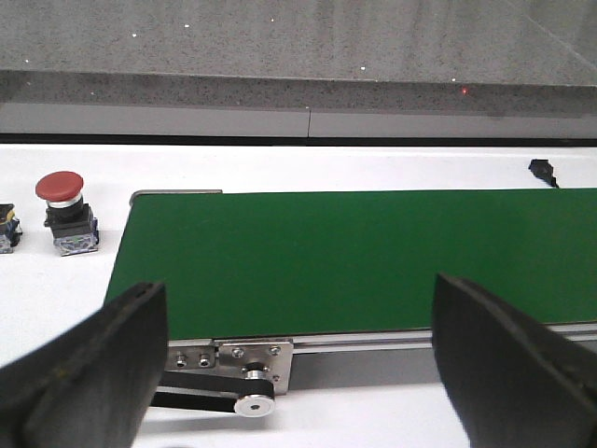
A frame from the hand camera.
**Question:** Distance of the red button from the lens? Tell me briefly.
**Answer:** Looks like 404 mm.

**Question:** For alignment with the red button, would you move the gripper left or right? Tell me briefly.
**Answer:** From what I can see, left.

